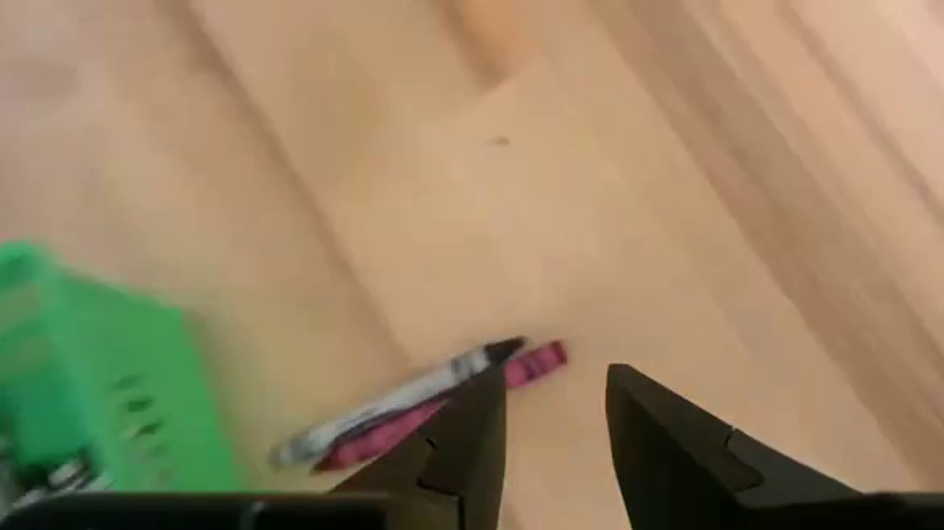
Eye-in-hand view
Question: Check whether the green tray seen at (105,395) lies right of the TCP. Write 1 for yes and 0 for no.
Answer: 0

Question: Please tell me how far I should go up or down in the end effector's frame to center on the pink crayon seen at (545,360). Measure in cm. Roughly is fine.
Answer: Down 2 cm.

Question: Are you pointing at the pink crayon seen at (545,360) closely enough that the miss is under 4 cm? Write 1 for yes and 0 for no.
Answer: 1

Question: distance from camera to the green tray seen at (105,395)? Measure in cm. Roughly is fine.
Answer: 13 cm.

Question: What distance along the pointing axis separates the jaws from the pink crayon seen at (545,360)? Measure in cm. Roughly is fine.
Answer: 5 cm.

